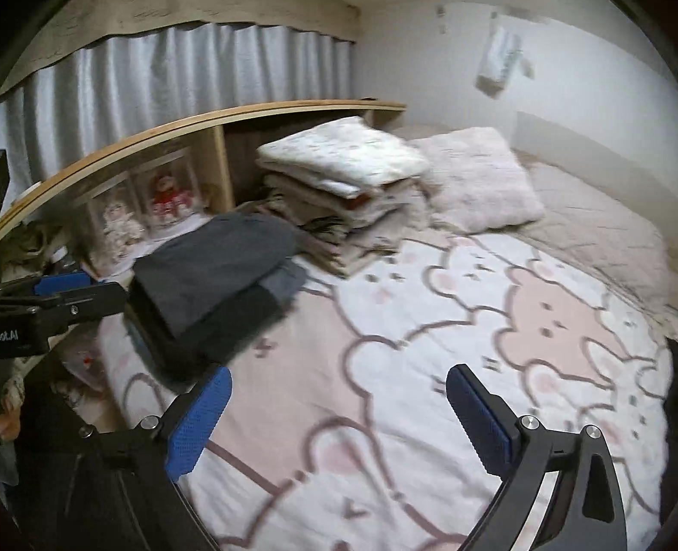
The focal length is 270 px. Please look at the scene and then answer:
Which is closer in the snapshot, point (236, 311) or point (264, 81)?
point (236, 311)

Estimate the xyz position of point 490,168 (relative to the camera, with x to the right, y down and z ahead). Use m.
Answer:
(0.433, -0.316, 0.633)

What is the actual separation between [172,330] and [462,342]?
0.416 meters

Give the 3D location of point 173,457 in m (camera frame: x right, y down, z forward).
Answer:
(-0.051, 0.055, 0.055)

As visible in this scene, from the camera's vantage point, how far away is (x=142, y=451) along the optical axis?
0.048 m

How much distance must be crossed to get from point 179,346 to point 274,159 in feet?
1.315

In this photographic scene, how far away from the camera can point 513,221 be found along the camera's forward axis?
0.651m

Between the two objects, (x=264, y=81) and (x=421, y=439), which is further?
(x=264, y=81)

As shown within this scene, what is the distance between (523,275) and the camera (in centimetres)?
52.4

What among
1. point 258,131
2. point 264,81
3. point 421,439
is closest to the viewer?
point 421,439

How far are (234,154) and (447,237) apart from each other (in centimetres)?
59.1

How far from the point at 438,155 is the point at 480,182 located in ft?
0.473

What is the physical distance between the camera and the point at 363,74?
1.142 metres

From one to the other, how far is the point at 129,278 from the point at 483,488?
0.715 m

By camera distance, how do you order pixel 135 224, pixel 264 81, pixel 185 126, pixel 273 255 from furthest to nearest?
pixel 264 81 > pixel 135 224 > pixel 185 126 > pixel 273 255

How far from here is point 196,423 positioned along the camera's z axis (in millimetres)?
74

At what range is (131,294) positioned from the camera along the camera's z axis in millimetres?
348

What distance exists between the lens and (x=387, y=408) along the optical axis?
295 mm

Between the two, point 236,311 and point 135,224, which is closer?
point 236,311

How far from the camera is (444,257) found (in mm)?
585

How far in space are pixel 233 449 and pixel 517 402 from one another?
37.1 cm

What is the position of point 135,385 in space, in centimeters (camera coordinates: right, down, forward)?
(-29.9, 15.5, 27.8)

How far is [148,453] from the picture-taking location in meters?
0.048
